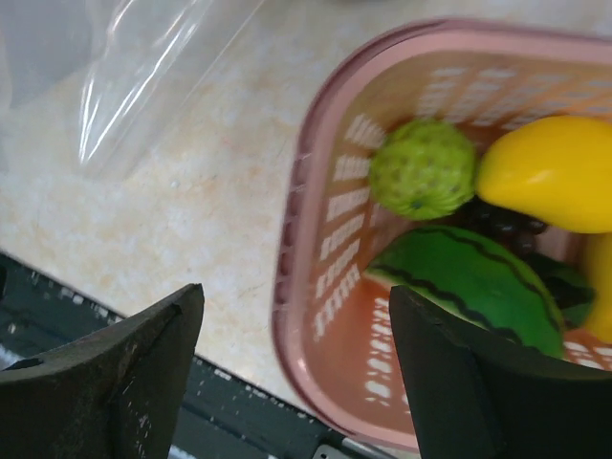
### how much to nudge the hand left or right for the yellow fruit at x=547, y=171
right 153 millimeters

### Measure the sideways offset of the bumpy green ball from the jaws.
right 83 millimeters

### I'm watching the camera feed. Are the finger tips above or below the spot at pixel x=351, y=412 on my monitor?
above

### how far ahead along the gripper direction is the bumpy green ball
about 115 millimeters

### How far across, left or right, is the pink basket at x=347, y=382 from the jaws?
right 27 millimeters

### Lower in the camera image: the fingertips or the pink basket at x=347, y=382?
the pink basket at x=347, y=382

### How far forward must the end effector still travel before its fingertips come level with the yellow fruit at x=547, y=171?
about 95 millimeters

